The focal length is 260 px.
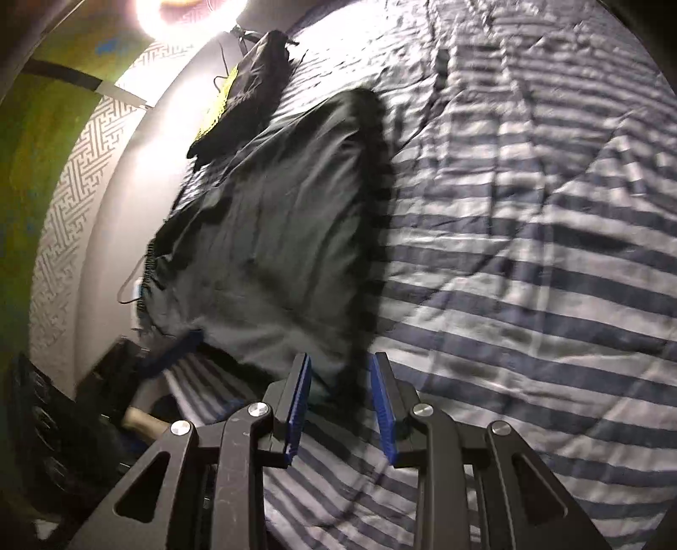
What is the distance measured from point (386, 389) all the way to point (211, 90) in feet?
2.97

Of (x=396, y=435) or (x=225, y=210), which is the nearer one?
(x=396, y=435)

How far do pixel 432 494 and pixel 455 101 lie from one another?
0.727 feet

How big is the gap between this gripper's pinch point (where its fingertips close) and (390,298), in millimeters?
47

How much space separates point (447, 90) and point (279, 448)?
0.24 meters

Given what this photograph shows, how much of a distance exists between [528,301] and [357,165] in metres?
0.14

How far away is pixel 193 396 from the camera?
0.903 feet

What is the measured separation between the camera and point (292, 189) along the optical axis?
0.688 ft

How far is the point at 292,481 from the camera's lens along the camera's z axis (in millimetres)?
161

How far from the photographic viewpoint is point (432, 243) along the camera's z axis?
0.456ft

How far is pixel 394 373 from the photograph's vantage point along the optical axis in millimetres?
136

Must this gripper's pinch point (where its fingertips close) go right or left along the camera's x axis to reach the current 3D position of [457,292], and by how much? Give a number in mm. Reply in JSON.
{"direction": "right", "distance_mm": 59}

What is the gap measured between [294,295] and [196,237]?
0.729ft

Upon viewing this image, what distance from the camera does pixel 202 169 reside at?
45.6cm

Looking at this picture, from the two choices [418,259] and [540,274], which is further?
[418,259]

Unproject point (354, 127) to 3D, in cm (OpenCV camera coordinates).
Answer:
(1.1, -12.5, 17.1)

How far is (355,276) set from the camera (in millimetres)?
155

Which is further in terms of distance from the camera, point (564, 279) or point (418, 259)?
point (418, 259)

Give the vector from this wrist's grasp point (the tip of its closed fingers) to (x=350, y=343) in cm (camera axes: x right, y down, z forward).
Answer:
(0.5, -0.6, 2.0)

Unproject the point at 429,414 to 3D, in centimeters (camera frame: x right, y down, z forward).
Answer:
(2.8, 3.9, 7.3)

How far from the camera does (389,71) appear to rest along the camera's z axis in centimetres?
19.0

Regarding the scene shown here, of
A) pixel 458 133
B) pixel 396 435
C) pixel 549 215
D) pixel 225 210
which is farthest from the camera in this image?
pixel 225 210

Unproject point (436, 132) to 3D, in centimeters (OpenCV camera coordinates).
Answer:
(6.8, -11.2, 15.0)

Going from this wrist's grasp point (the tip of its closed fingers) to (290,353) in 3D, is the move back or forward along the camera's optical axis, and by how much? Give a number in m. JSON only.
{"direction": "forward", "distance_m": 0.042}

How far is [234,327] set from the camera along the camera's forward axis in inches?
8.83

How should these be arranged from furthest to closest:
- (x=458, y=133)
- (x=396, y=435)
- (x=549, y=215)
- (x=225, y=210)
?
(x=225, y=210) → (x=458, y=133) → (x=549, y=215) → (x=396, y=435)

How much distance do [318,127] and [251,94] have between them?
20.9cm
